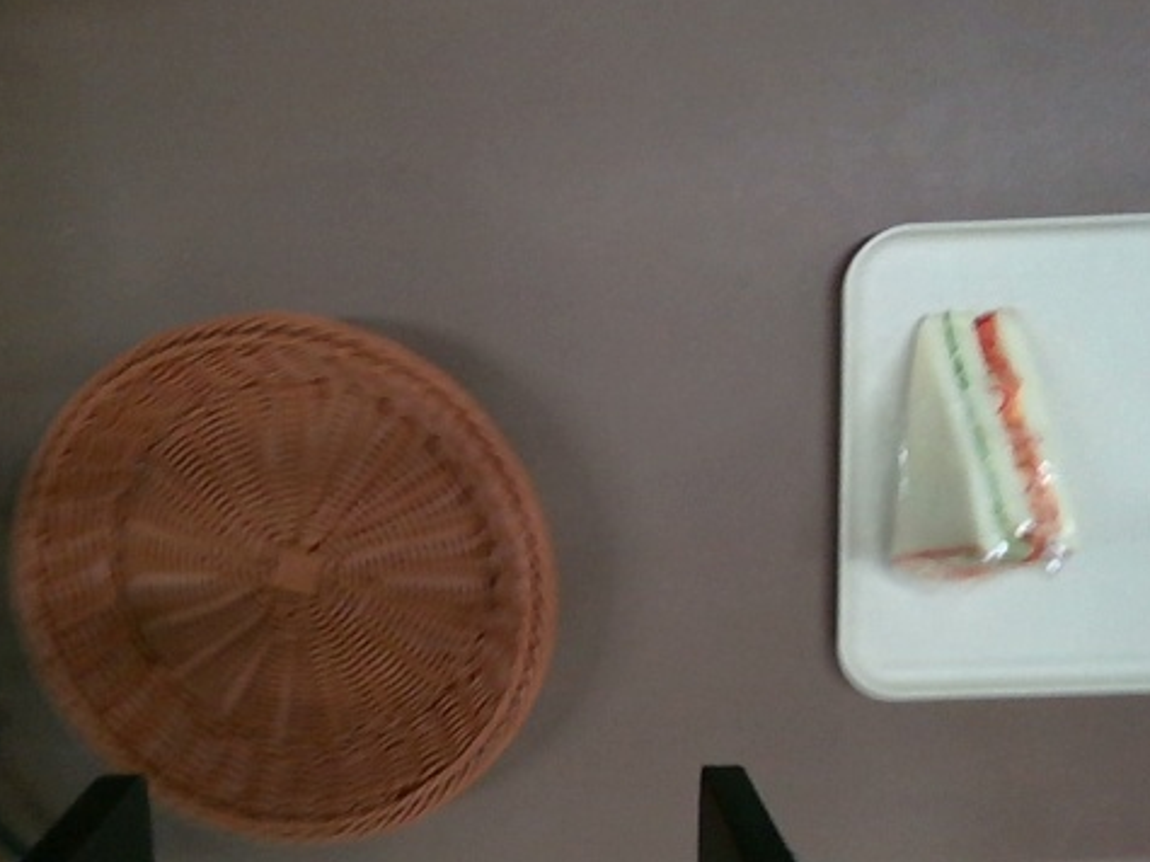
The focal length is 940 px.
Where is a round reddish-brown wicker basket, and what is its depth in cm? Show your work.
Location: (286, 589)
Edges: (93, 382), (481, 771)
Size in pixels = sqrt((481 - 93)^2 + (771 - 382)^2) = 549 px
Physical size: about 28.9 cm
Distance from the camera = focal length * physical size / size in pixels = 940 * 28.9 / 549 = 49.5 cm
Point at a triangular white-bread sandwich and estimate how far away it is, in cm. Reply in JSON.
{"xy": [981, 492], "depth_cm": 50.8}
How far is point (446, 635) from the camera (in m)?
0.54
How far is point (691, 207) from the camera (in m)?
0.50
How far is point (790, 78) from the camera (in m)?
0.49
